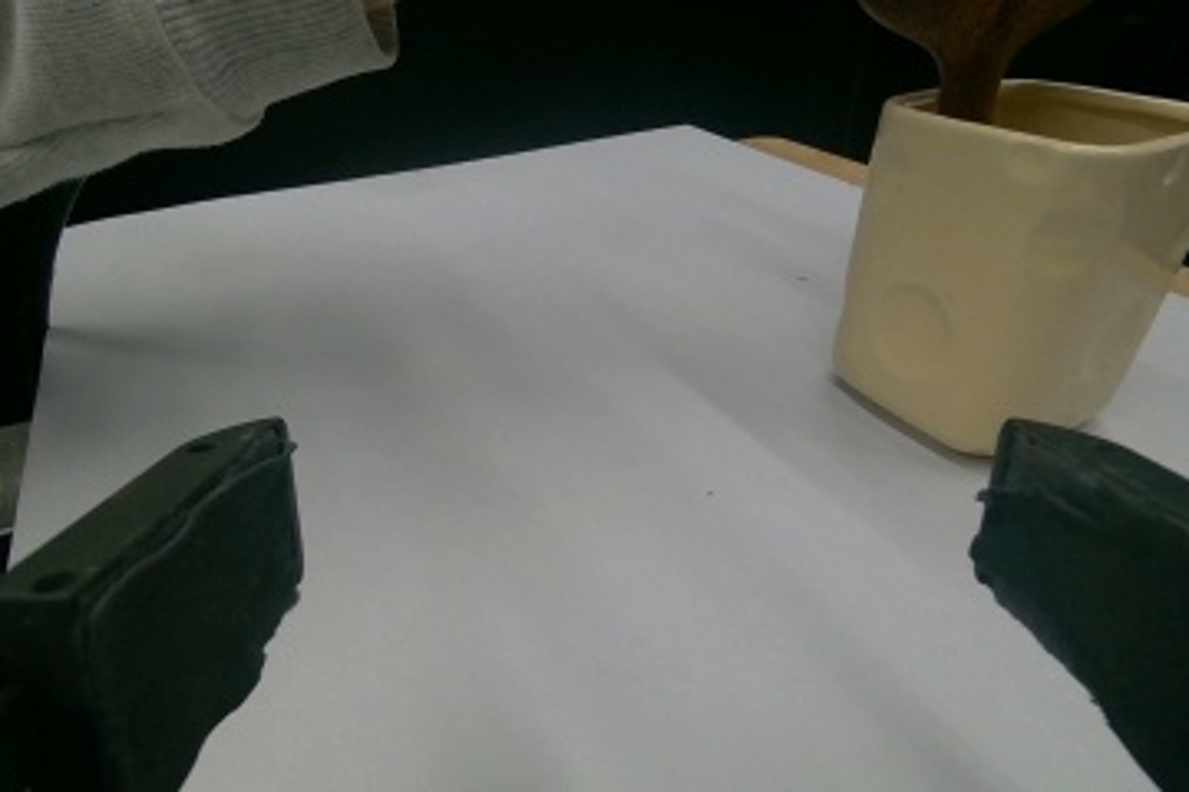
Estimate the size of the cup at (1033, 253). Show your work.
Real span ≈ 13.3 cm
Opposite edges: (992, 451), (1069, 86)
Span in pixels = √((1069 − 992)² + (451 − 86)²) = 373 px
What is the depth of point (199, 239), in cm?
43.6
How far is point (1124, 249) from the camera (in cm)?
20.3
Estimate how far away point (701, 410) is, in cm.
28.2
